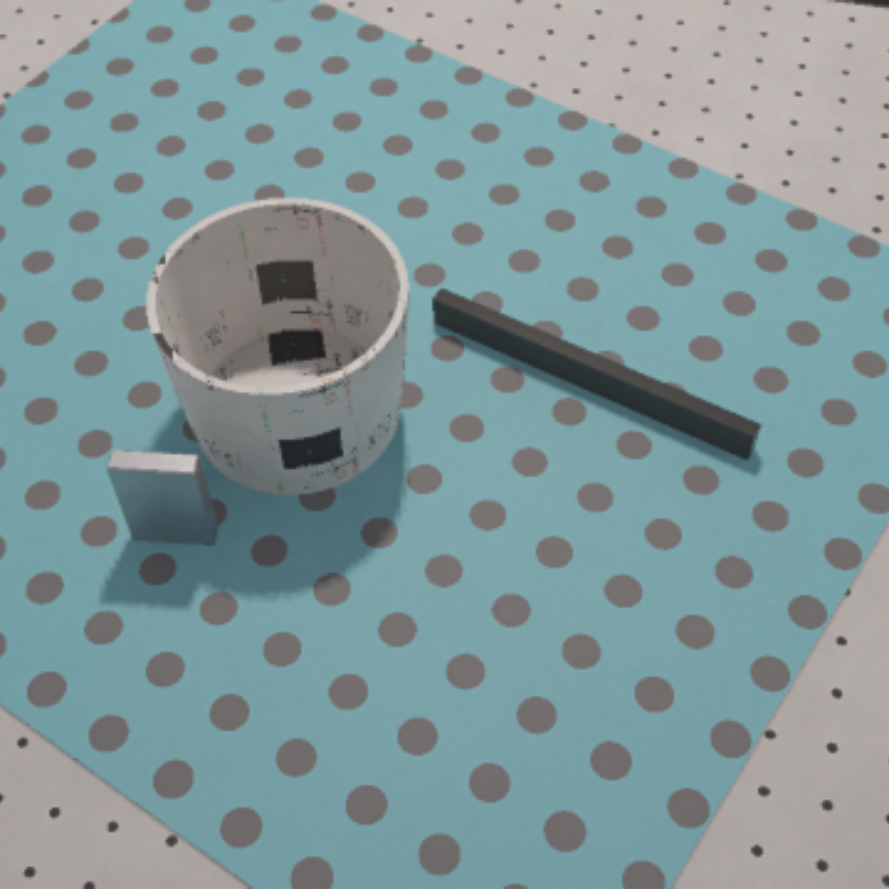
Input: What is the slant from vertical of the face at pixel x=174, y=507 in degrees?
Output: 0
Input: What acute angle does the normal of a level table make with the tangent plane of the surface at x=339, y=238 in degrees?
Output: 3
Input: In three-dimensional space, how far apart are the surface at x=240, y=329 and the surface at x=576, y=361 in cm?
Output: 16
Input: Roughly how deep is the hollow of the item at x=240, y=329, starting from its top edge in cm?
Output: 8
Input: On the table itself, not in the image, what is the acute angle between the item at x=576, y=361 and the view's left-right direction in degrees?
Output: 30
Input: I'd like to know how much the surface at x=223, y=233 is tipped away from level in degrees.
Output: 86
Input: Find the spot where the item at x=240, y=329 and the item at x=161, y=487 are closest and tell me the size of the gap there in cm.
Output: 2
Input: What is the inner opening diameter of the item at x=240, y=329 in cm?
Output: 10
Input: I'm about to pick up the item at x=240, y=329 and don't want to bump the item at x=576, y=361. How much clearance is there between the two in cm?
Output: 3
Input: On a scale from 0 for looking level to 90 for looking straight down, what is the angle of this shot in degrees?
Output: 54
